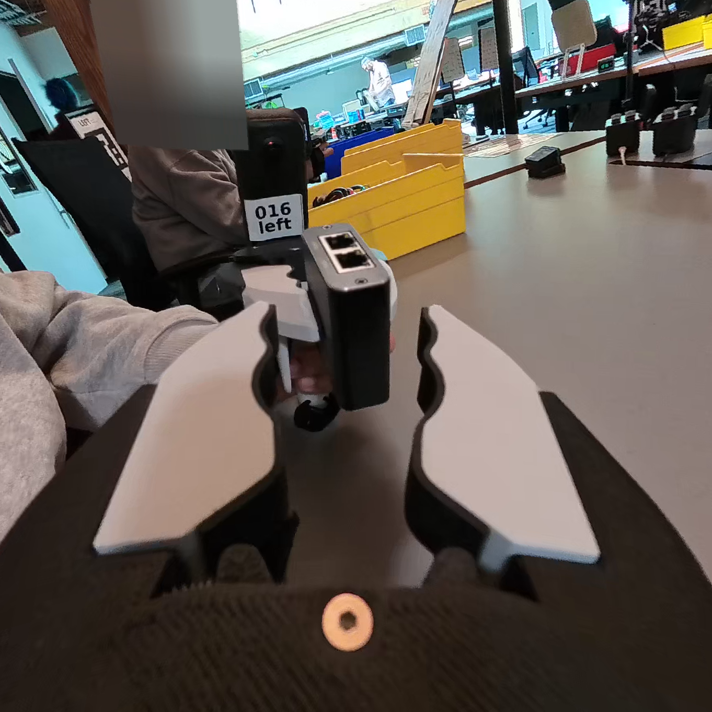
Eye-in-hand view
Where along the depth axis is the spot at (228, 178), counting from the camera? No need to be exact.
40in
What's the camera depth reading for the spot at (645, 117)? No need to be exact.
26in
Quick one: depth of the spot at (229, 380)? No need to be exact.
4in
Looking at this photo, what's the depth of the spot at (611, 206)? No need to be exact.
20in
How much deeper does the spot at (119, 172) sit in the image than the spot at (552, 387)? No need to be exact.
42in
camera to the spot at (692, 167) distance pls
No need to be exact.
22in
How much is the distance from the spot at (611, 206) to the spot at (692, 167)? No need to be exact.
6in
